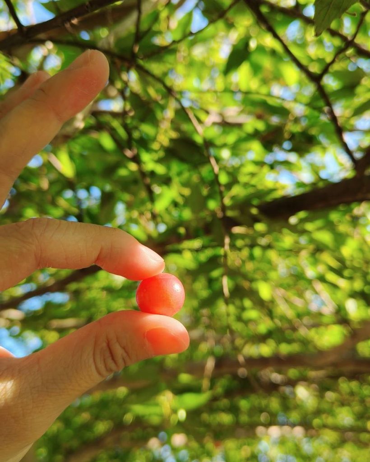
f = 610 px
### Any idea how wide the small red fruit is? Use centimeters. Answer in JSON.
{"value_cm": 1.4}

### Range to the small red fruit? Use centimeters. Answer in JSON.
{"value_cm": 17.4}

